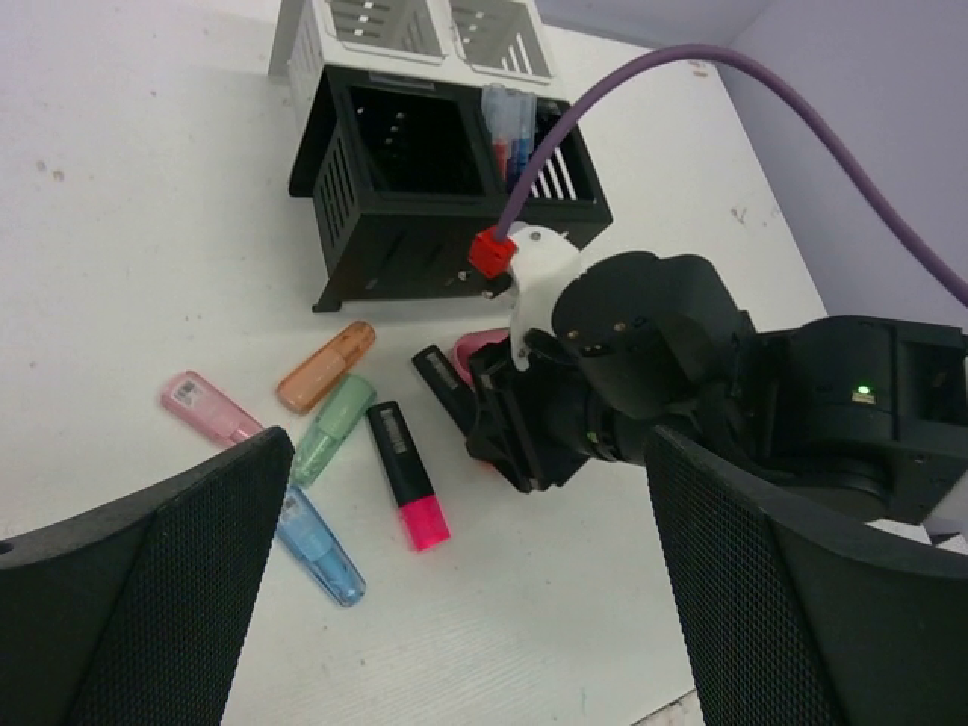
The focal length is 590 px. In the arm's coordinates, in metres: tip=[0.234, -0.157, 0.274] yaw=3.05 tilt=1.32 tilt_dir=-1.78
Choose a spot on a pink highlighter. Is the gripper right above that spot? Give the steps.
Pink highlighter: pixel (189, 397)
Going straight down, the gripper lands at: (287, 574)
Error right in the image ≈ -0.075 m
Error up in the image ≈ 0.098 m
Image right, in the arm's axes = (cos(yaw), sin(yaw)) = (cos(3.05), sin(3.05)) = (-0.996, 0.091)
Image up, in the arm's axes = (-sin(yaw), cos(yaw)) = (-0.091, -0.996)
Move = error right * image right + error up * image up = -0.075 * (-0.996, 0.091) + 0.098 * (-0.091, -0.996) = (0.066, -0.104) m
Target = tip + move = (0.234, -0.157) + (0.066, -0.104) = (0.300, -0.261) m
Distance to move = sqrt(0.066^2 + (-0.104)^2) = 0.123 m
Lined up (within 0.02 m)? 0.123 >= 0.02, so no
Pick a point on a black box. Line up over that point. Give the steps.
Black box: pixel (395, 167)
Going straight down, the gripper lands at: (287, 574)
Error right in the image ≈ 0.024 m
Error up in the image ≈ 0.277 m
Image right, in the arm's axes = (cos(yaw), sin(yaw)) = (cos(3.05), sin(3.05)) = (-0.996, 0.091)
Image up, in the arm's axes = (-sin(yaw), cos(yaw)) = (-0.091, -0.996)
Move = error right * image right + error up * image up = 0.024 * (-0.996, 0.091) + 0.277 * (-0.091, -0.996) = (-0.049, -0.274) m
Target = tip + move = (0.234, -0.157) + (-0.049, -0.274) = (0.185, -0.431) m
Distance to move = sqrt((-0.049)^2 + (-0.274)^2) = 0.278 m
Lined up before the move (within 0.02 m)? 0.278 >= 0.02, so no
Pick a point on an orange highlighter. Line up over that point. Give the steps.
Orange highlighter: pixel (321, 371)
Going straight down, the gripper lands at: (287, 574)
Error right in the image ≈ 0.001 m
Error up in the image ≈ 0.131 m
Image right, in the arm's axes = (cos(yaw), sin(yaw)) = (cos(3.05), sin(3.05)) = (-0.996, 0.091)
Image up, in the arm's axes = (-sin(yaw), cos(yaw)) = (-0.091, -0.996)
Move = error right * image right + error up * image up = 0.001 * (-0.996, 0.091) + 0.131 * (-0.091, -0.996) = (-0.013, -0.130) m
Target = tip + move = (0.234, -0.157) + (-0.013, -0.130) = (0.221, -0.287) m
Distance to move = sqrt((-0.013)^2 + (-0.130)^2) = 0.131 m
Lined up before the move (within 0.02 m)? 0.131 >= 0.02, so no
